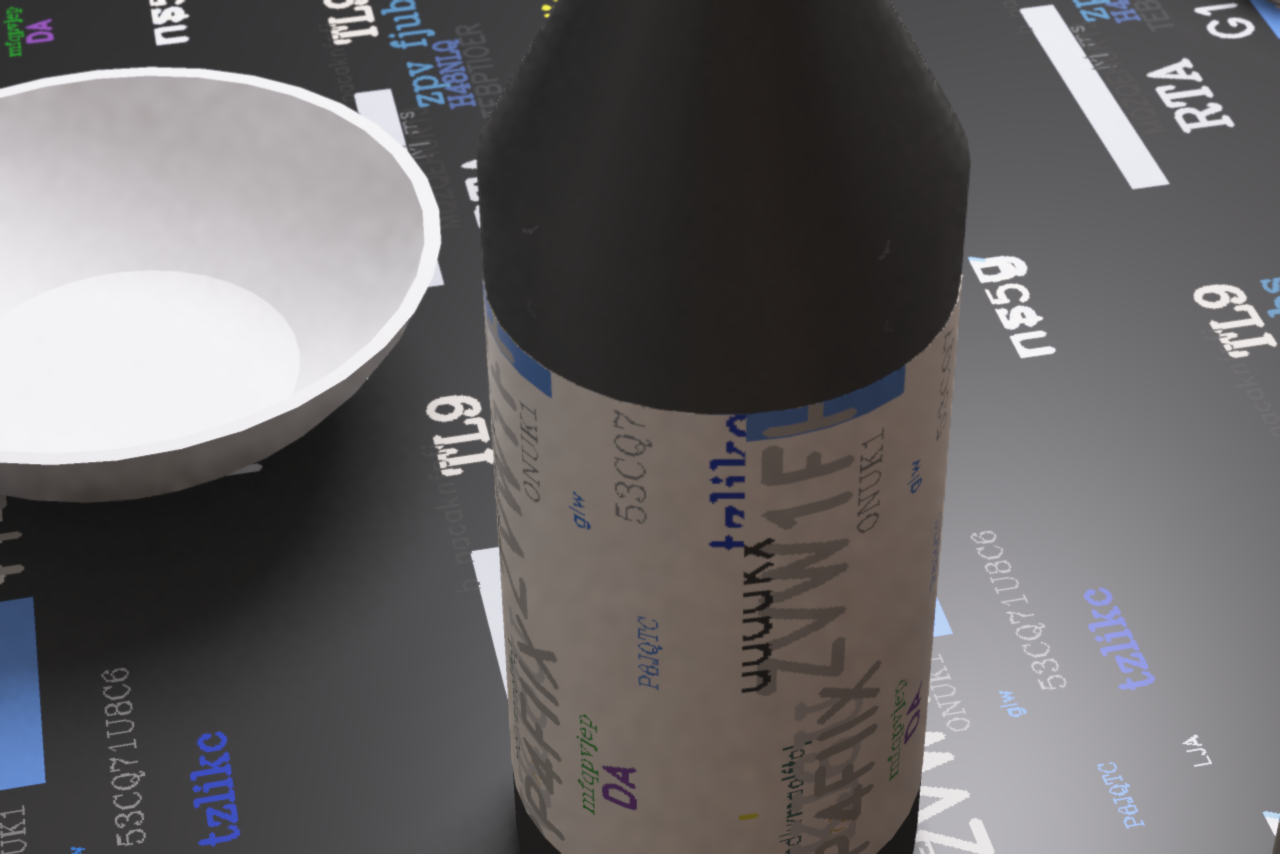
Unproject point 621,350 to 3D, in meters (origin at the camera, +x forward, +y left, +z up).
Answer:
(0.340, 0.002, 0.010)

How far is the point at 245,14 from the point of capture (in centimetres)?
63.2

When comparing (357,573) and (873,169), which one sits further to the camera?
(357,573)

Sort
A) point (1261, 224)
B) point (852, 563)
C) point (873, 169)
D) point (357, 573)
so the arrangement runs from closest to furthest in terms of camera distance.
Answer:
point (873, 169) < point (852, 563) < point (357, 573) < point (1261, 224)

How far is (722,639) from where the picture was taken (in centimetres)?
36.9

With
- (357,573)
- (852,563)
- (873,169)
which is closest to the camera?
(873,169)

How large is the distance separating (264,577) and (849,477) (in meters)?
0.160

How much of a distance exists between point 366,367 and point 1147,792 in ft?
0.504

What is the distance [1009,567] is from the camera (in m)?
0.483

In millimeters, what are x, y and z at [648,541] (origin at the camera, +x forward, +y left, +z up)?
(359, -1, -15)

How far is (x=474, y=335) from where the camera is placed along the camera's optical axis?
53.7 cm

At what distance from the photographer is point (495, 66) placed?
0.613 metres

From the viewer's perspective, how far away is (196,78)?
1.799 ft

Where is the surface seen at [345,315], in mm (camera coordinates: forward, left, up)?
(524, 57, 22)

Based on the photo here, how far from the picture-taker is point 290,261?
1.774 ft

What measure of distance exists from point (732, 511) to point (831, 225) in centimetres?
4.3

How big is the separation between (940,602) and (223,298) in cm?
16.1

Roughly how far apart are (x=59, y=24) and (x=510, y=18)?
0.105 meters

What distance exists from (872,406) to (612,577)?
44 millimetres

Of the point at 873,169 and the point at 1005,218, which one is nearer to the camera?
the point at 873,169

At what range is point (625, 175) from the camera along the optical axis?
331 millimetres

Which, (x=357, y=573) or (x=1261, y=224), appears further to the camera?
(x=1261, y=224)

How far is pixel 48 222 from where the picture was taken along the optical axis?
1.796 ft
